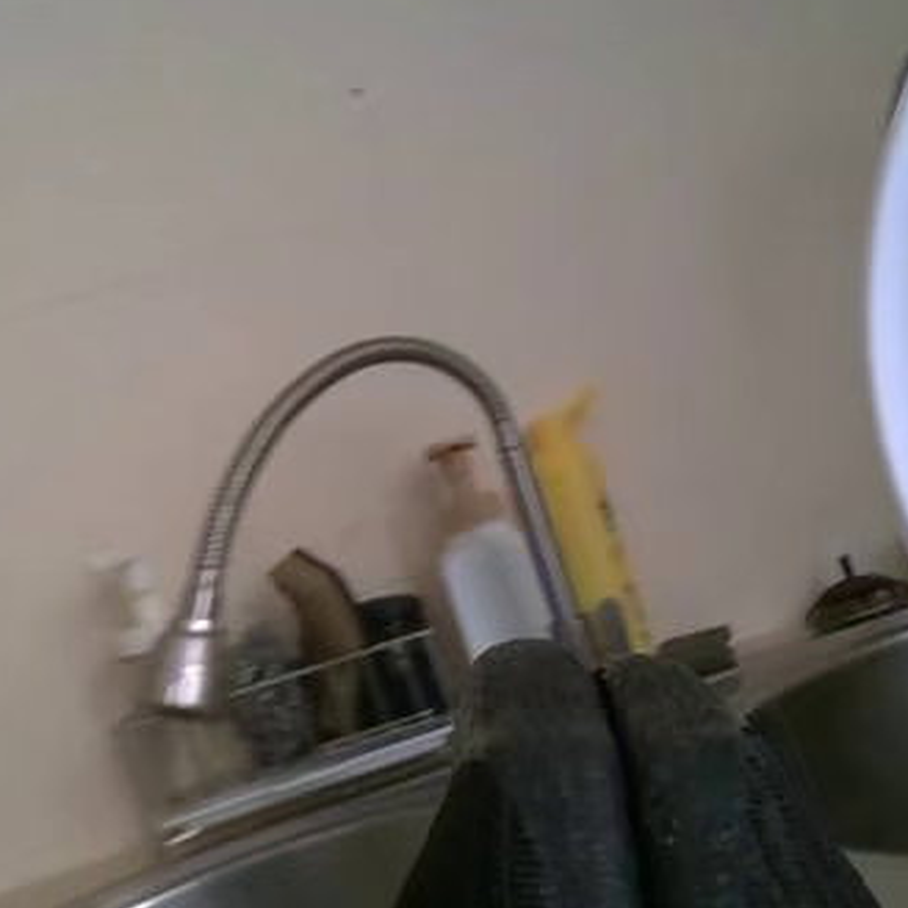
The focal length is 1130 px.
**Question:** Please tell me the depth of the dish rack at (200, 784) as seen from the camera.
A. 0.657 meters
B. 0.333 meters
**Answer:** A

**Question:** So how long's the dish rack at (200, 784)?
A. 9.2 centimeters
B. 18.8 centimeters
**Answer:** B

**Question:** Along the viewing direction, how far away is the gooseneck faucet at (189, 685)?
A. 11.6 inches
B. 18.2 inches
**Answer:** B

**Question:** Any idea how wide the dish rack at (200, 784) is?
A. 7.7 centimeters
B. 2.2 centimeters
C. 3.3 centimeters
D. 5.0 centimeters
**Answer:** A

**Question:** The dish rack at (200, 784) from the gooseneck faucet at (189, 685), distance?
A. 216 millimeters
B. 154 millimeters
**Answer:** A

